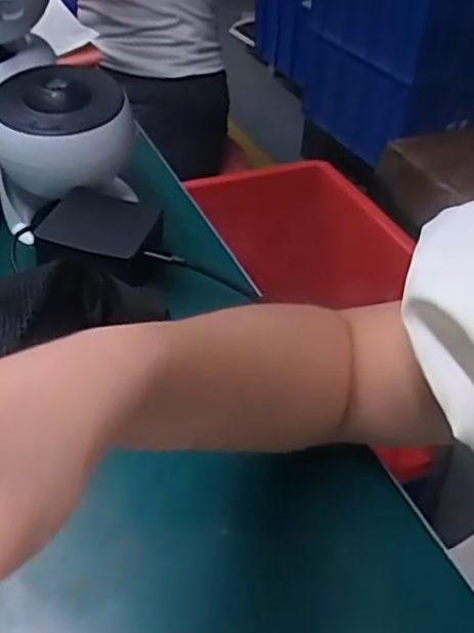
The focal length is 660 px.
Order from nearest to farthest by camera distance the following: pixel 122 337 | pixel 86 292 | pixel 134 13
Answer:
pixel 122 337
pixel 86 292
pixel 134 13

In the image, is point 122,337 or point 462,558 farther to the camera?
point 462,558

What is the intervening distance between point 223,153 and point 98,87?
0.833 meters

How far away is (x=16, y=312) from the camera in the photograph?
0.383 metres

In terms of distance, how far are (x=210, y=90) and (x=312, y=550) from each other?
3.242ft

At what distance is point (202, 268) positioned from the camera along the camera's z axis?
0.480 metres

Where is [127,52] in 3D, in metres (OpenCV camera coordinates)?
(-0.184, -0.443, 1.076)

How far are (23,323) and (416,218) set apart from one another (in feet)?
4.814

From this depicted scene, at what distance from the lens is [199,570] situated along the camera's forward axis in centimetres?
32.8

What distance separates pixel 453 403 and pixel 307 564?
12.2 cm

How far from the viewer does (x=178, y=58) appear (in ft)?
3.598

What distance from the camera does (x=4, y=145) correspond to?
1.606 feet

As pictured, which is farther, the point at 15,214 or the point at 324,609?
the point at 15,214

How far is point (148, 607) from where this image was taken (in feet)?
1.039

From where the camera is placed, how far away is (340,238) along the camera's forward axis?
1.084 m

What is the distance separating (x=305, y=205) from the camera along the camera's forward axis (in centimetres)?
102.1

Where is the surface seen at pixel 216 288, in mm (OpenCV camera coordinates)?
(-15, -21, 477)

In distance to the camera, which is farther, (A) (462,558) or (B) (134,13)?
(B) (134,13)

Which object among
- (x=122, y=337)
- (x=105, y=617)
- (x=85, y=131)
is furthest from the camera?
(x=85, y=131)

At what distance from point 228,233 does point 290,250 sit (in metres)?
0.113

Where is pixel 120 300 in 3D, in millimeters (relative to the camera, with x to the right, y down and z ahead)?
(-78, -11, 438)

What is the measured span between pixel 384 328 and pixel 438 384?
7.4 centimetres

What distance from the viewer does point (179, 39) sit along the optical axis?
1083 mm
